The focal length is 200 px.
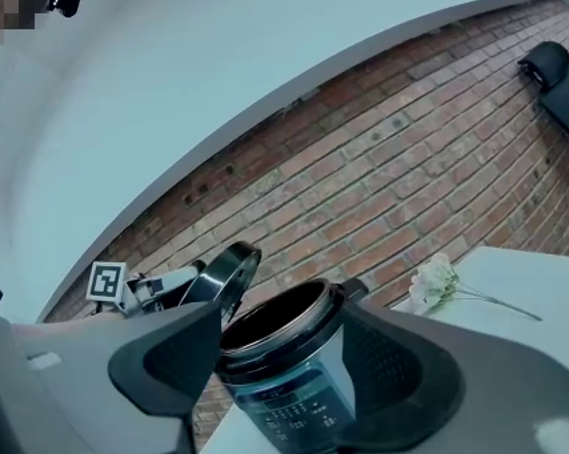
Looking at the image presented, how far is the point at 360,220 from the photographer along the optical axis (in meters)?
0.550

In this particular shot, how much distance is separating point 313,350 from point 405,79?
0.780 m

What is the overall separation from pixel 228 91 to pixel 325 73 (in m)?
0.291

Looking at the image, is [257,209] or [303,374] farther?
[257,209]

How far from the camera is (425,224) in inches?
19.95

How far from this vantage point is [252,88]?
1.565 ft

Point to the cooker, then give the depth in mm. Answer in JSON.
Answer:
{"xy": [284, 384], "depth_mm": 188}

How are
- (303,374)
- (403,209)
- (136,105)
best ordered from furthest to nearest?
(136,105) > (403,209) > (303,374)

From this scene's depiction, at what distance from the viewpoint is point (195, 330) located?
0.072m

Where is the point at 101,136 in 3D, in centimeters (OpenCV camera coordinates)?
(-80.0, -38.0, 64.0)

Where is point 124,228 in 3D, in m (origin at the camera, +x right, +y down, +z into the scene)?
(-0.658, 0.017, 0.700)

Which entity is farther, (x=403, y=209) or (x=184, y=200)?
(x=184, y=200)

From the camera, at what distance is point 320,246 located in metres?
0.576

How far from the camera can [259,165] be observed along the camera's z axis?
0.618m

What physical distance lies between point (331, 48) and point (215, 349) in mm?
665

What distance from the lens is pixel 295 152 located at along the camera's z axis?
0.592 m

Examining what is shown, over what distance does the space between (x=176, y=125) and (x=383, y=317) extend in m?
0.691

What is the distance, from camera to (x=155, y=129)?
55.7cm
